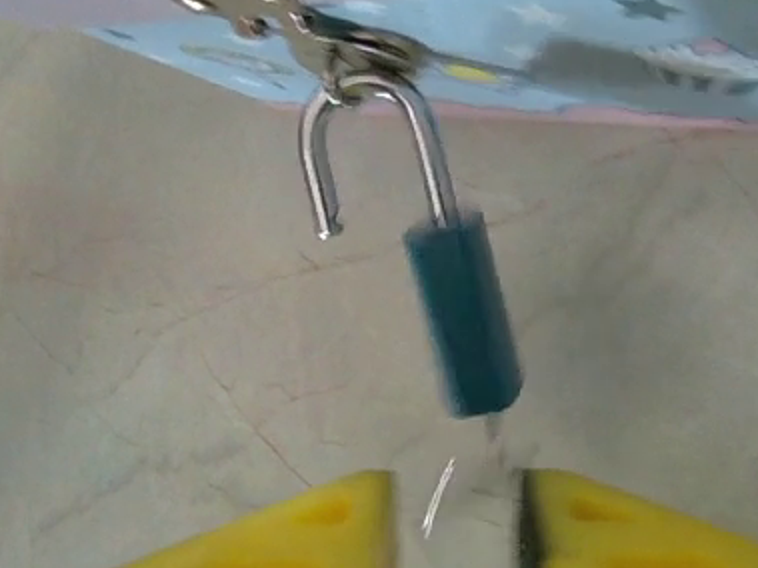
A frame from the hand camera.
> Under 0.059 metres from my fingertips to the padlock at (461, 305)?
yes
> Determine the axial distance between the fingertips and the thin key at (491, 437). In m, please.
0.039 metres
